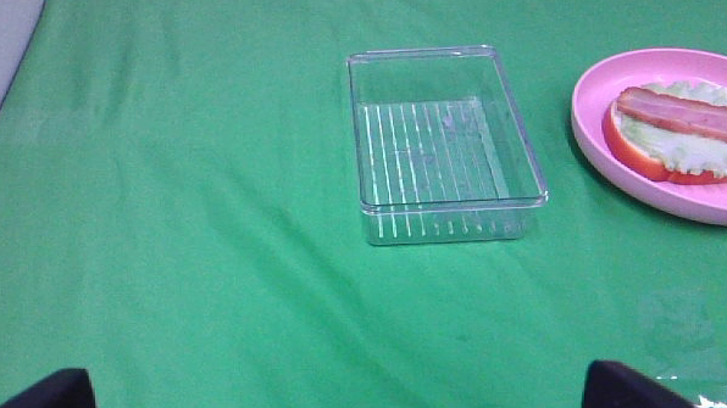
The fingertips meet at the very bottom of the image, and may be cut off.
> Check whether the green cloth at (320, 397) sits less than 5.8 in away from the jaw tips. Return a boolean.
false
